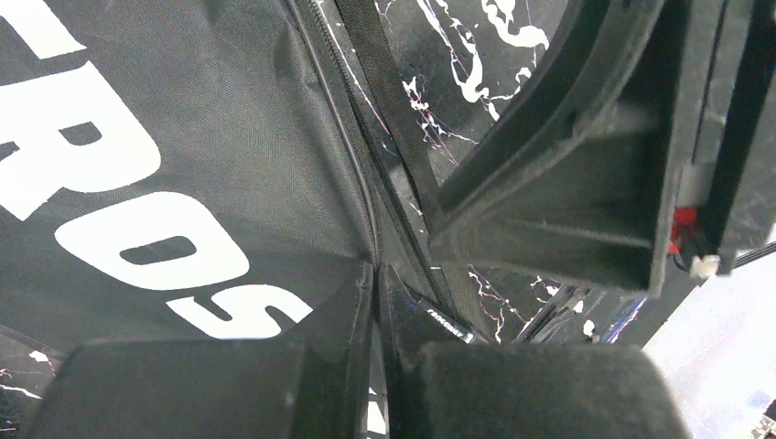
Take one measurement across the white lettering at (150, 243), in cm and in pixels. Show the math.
True size ≈ 4.8 cm
Edge pixels: (141, 196), (159, 290)
Size in pixels = √((159 − 141)² + (290 − 196)²) = 96 px
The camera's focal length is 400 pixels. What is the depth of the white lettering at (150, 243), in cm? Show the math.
Distance from the camera = focal length × true size ÷ size in pixels = 400 × 4.8 ÷ 96 = 20.0 cm
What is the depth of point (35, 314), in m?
0.181
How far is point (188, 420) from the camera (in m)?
0.029
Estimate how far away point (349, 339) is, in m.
0.076
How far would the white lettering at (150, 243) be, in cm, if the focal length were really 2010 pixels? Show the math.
Distance from the camera = focal length × true size ÷ size in pixels = 2010 × 4.8 ÷ 96 = 100.5 cm
